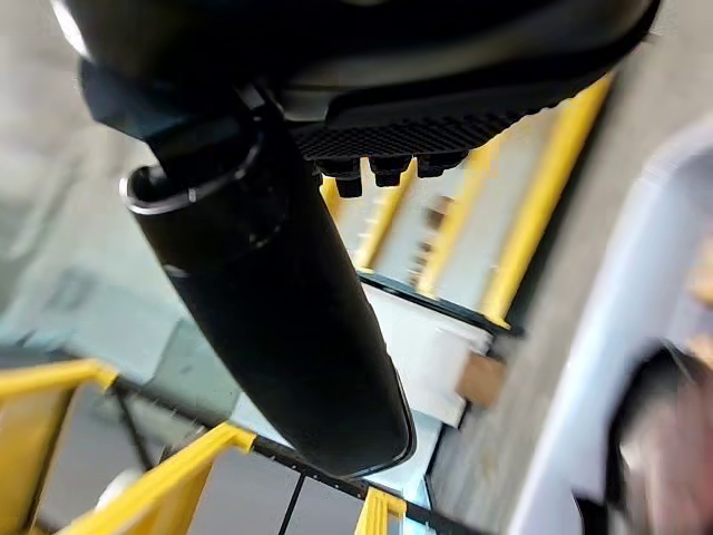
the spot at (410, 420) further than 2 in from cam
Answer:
yes
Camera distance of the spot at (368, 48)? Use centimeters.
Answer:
approx. 4.3 cm
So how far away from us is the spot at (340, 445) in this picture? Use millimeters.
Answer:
approx. 80 mm
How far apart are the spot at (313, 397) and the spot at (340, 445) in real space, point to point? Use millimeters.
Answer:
approx. 19 mm
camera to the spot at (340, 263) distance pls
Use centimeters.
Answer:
approx. 6.2 cm
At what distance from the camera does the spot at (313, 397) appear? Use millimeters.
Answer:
approx. 69 mm
